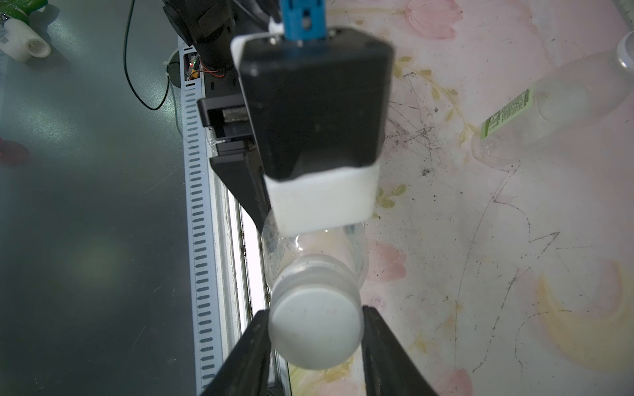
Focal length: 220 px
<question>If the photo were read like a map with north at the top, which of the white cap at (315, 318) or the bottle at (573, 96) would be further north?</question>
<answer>the bottle</answer>
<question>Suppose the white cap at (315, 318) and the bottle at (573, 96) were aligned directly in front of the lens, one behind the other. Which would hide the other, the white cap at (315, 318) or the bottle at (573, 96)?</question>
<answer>the white cap</answer>
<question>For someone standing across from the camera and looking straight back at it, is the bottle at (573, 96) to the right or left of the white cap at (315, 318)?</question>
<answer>left</answer>
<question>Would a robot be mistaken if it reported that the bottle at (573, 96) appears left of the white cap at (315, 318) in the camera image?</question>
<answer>yes</answer>
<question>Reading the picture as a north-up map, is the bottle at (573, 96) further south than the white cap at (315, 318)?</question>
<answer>no</answer>
